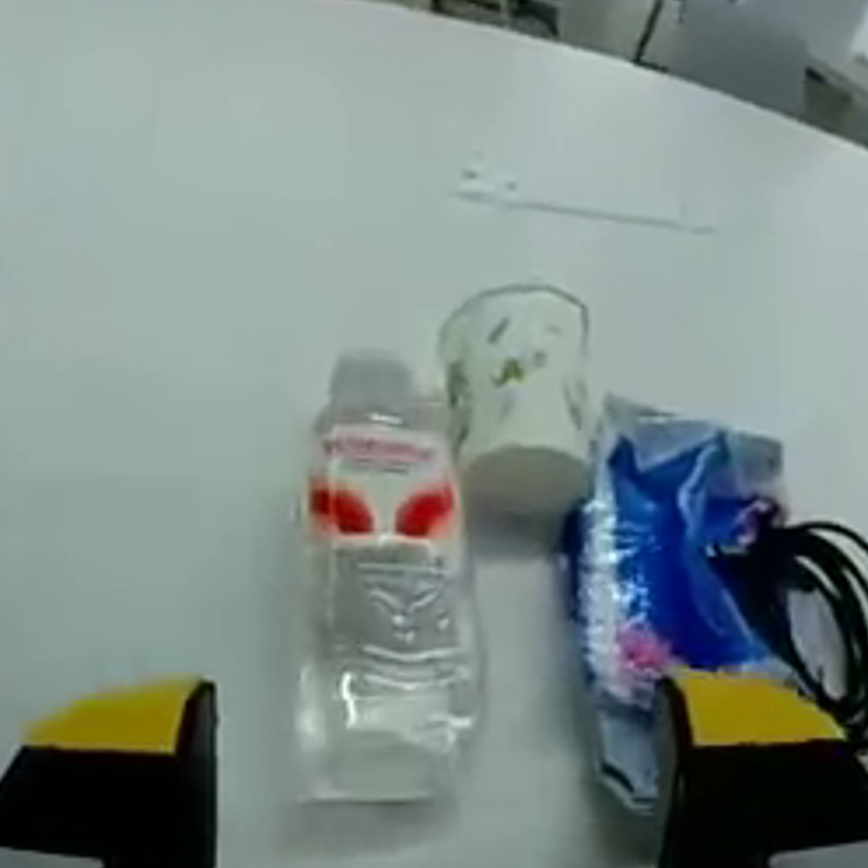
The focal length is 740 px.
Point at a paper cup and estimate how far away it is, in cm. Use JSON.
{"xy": [516, 344], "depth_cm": 30.3}
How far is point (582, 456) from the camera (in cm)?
28.0
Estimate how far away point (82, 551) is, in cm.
23.5
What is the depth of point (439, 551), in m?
0.22
